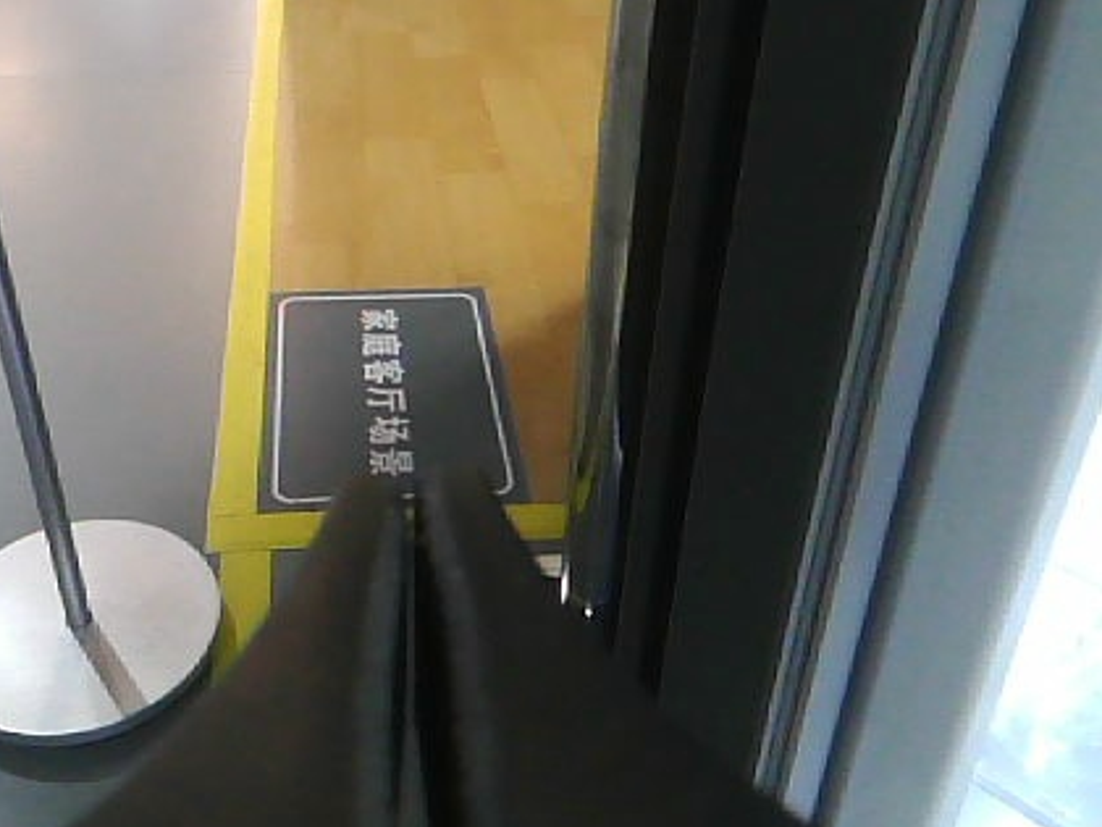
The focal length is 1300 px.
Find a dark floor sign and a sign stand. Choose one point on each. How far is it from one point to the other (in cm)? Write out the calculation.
Dark floor sign: pixel (387, 381), depth ≈ 170.4 cm
Sign stand: pixel (35, 670), depth ≈ 124.8 cm
Gap in the image plane ≈ 39.5 cm
Depth gap = 170.4 − 124.8 = 45.6 cm
Straight-line distance = √(gap in the image plane² + depth gap²) = √(39.5² + 45.6²) = 60.3 cm
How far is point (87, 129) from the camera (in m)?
2.376
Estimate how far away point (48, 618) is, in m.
1.304
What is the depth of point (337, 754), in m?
0.073
